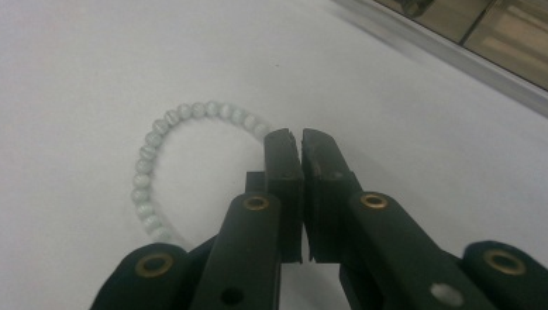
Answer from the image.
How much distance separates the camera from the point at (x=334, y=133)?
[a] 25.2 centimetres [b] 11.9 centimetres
[b] 11.9 centimetres
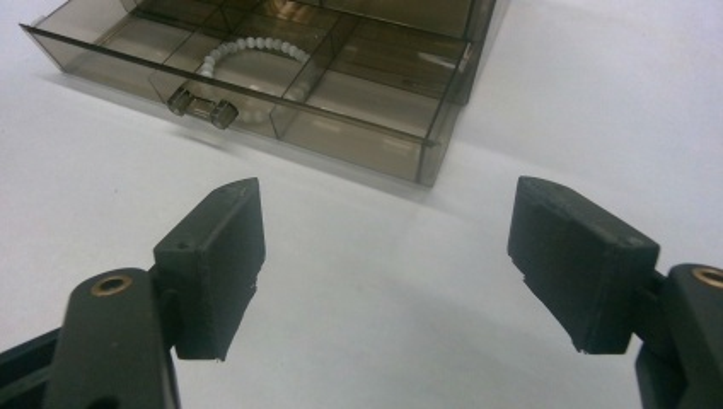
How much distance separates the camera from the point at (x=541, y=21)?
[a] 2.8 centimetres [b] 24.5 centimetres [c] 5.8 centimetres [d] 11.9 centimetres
[b] 24.5 centimetres
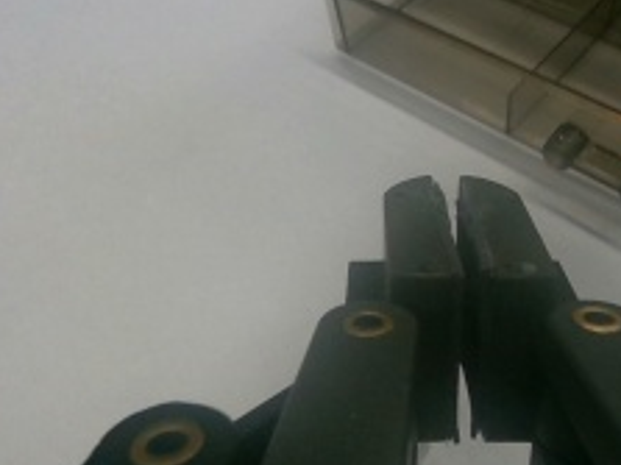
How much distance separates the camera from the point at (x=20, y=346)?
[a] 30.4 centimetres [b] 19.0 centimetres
[b] 19.0 centimetres
